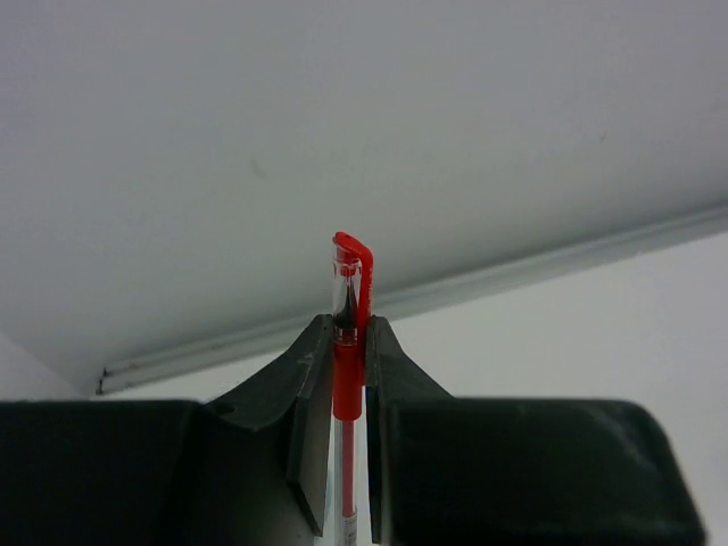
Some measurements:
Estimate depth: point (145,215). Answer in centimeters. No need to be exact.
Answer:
Approx. 48 cm.
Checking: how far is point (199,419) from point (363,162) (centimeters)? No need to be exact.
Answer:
Approx. 46 cm.
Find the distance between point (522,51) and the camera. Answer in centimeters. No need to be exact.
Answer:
Approx. 43 cm.
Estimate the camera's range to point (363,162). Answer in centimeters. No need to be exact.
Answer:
Approx. 48 cm.
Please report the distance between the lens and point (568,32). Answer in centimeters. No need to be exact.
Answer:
Approx. 42 cm.
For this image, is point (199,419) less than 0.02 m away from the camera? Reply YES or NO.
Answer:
NO.
